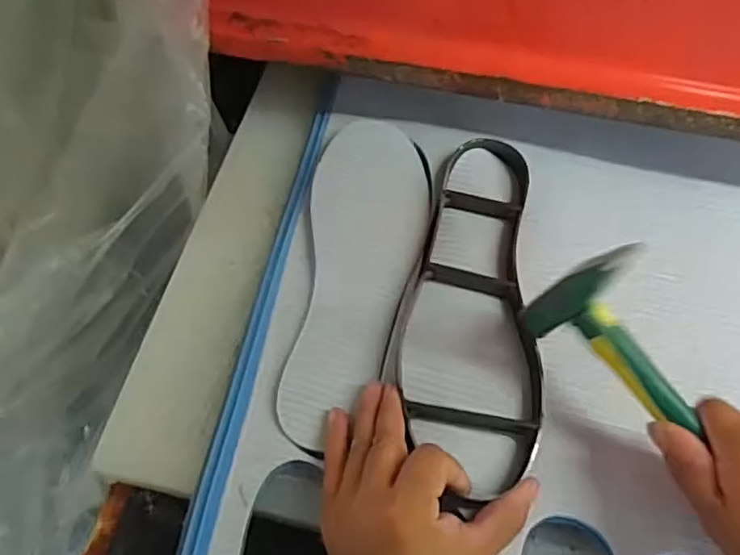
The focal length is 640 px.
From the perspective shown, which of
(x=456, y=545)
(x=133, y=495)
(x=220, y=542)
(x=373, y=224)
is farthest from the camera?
(x=373, y=224)

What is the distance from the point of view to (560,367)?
1.378ft

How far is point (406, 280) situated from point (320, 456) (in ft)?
0.454

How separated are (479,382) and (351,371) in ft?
0.281

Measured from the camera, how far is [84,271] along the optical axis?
0.513 metres

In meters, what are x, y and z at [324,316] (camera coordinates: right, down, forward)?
(-0.032, 0.027, 0.446)

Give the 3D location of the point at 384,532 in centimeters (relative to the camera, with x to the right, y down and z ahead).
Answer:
(0.7, 13.1, 32.7)

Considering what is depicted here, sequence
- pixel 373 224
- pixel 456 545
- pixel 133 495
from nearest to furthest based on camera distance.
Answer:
1. pixel 456 545
2. pixel 133 495
3. pixel 373 224

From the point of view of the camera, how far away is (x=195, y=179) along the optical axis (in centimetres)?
52.0

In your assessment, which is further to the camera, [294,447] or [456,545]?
[294,447]

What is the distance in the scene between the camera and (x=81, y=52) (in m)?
0.469

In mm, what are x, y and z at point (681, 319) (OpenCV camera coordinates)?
(229, 31, 468)

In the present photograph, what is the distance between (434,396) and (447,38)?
0.840 feet

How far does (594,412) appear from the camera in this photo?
1.361ft

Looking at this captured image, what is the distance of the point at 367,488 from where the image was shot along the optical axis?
0.355 metres

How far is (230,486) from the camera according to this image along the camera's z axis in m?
0.389

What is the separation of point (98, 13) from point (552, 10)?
1.059ft

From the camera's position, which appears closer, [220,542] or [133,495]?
[220,542]

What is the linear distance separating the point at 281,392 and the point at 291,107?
27.0 centimetres

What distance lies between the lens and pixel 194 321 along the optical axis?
461mm

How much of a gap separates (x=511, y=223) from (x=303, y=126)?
0.206m

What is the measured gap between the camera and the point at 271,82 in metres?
0.573
